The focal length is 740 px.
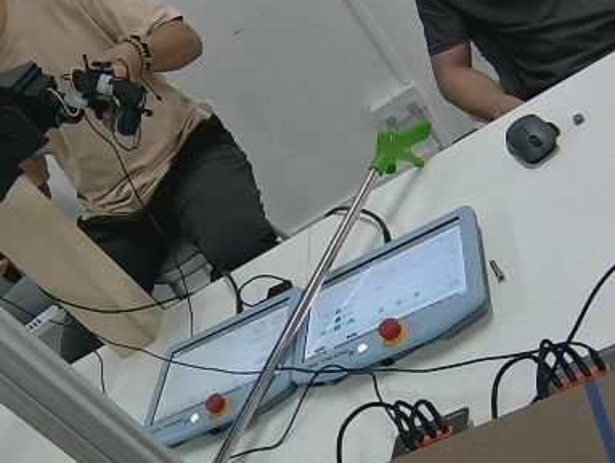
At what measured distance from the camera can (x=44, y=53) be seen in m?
1.61

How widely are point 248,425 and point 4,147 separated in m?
0.61

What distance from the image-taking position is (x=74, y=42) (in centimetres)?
160.8

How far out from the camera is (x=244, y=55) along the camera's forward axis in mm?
2468

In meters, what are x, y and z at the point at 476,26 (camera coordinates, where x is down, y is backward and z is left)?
(-0.431, -1.592, -0.354)

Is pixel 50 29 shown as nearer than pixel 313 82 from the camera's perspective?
Yes

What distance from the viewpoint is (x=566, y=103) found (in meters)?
1.16

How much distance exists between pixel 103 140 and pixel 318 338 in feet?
2.75

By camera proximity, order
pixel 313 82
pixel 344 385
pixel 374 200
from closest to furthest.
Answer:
1. pixel 344 385
2. pixel 374 200
3. pixel 313 82

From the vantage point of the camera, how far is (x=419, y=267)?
1.03 meters

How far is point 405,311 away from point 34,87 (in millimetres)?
699

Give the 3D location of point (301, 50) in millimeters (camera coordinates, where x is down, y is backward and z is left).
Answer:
(-592, -2457, 22)

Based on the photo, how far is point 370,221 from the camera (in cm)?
126.8

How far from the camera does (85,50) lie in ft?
5.30

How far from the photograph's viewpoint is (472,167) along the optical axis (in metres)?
1.19

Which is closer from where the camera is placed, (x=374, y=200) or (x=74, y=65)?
(x=374, y=200)

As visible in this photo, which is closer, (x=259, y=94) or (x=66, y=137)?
(x=66, y=137)

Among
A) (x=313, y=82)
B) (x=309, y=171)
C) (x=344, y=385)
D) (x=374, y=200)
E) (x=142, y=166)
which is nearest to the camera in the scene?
(x=344, y=385)

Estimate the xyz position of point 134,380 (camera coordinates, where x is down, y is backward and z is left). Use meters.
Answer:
(0.279, -1.376, 0.326)

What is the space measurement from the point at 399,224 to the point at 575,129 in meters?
0.30

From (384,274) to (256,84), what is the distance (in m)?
1.57

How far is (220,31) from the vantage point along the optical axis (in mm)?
2426

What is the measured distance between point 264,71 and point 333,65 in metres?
0.23
